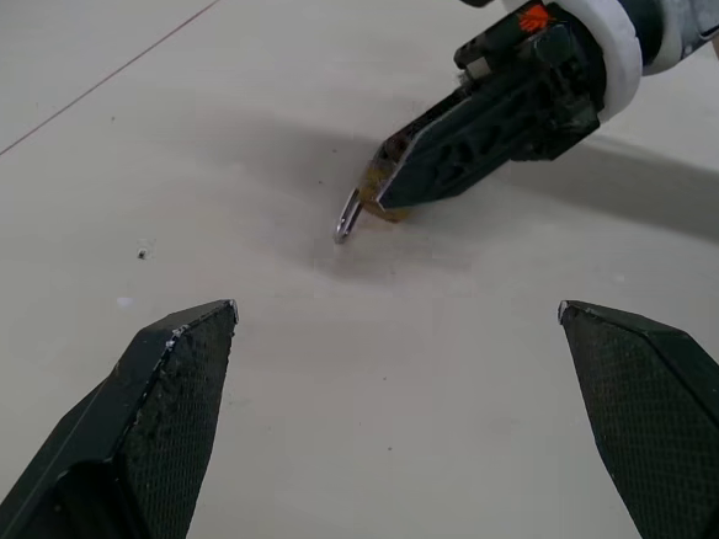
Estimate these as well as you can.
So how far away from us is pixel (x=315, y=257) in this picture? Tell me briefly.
Depth: 203 millimeters.
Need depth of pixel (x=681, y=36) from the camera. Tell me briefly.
Estimated at 178 millimeters.
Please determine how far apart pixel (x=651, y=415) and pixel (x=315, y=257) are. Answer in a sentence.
They're about 148 millimeters apart.
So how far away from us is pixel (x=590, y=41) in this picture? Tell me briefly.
About 167 millimeters from the camera.
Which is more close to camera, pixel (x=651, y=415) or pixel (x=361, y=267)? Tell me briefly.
pixel (x=651, y=415)
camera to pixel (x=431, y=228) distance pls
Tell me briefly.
Maybe 215 millimeters.
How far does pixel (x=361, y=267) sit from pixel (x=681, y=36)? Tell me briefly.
About 145 millimeters apart.
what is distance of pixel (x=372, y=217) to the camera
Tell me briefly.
219 millimeters from the camera.
